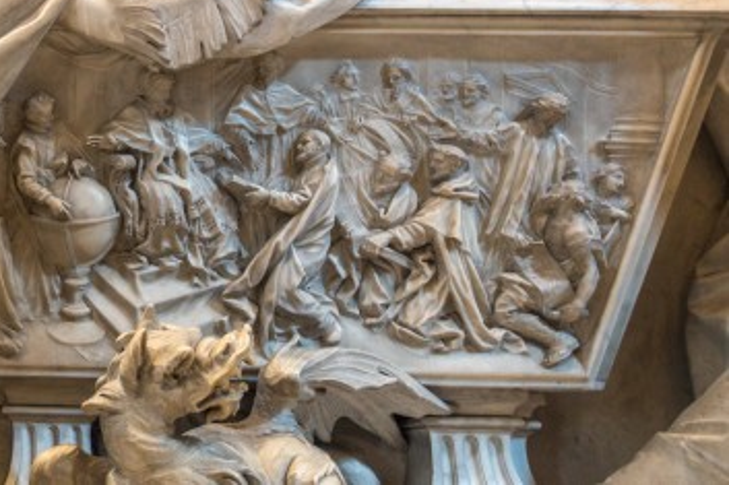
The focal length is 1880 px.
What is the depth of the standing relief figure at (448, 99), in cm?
353.9
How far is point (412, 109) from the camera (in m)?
3.529
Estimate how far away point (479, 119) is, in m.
3.549
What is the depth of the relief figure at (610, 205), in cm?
355.3
